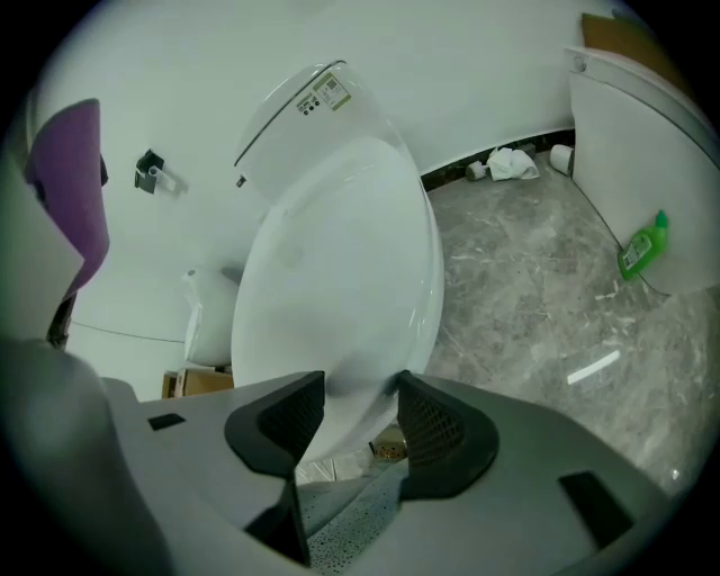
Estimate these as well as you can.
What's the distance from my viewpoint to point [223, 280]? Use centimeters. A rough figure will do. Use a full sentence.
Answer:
The range from the camera to point [223, 280] is 97 cm.
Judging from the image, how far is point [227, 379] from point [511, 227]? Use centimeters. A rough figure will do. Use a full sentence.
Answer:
Taking depth into account, point [227, 379] and point [511, 227] are 121 cm apart.
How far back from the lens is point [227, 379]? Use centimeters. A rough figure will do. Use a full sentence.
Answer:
The picture puts point [227, 379] at a depth of 55 cm.
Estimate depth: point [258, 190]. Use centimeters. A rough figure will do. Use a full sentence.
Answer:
Looking through the camera, point [258, 190] is about 39 cm away.
